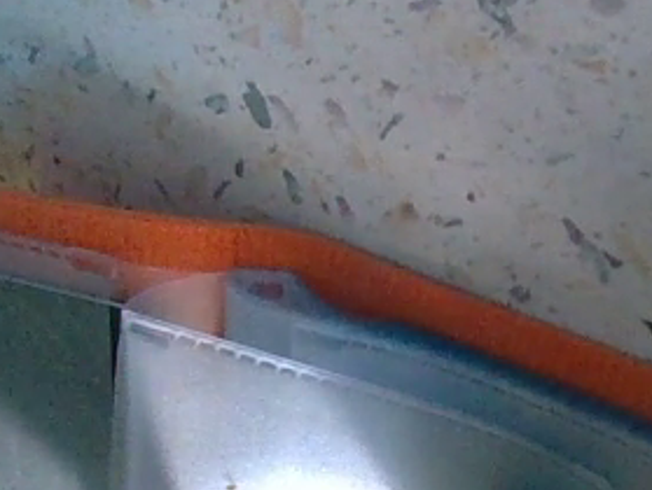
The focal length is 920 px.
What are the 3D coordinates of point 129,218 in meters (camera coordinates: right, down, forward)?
(-0.021, -0.003, 0.106)

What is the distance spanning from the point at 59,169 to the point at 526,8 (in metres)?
0.072

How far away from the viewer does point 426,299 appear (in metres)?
0.093

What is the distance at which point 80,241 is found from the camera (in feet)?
0.354

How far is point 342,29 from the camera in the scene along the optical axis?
0.092 meters

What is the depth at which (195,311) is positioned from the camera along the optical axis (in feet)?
0.336

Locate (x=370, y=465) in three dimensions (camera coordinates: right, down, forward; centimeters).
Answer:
(0.5, 2.3, 9.7)

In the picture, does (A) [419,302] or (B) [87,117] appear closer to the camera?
(A) [419,302]

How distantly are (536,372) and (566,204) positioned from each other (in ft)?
0.056

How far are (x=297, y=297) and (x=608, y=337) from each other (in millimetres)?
33

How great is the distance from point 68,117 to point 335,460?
0.185 ft

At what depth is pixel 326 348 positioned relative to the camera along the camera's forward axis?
95mm

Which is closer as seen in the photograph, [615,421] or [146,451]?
[615,421]

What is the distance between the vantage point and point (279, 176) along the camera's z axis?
0.103m

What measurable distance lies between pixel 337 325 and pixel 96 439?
1.57 inches

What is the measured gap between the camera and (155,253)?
0.104 meters

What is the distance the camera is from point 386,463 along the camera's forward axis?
9.6 cm

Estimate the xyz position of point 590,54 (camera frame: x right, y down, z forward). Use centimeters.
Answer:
(2.3, -1.6, 7.6)

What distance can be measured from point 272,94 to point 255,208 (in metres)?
0.014

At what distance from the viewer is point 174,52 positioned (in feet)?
0.353

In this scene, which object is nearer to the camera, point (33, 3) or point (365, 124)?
point (365, 124)
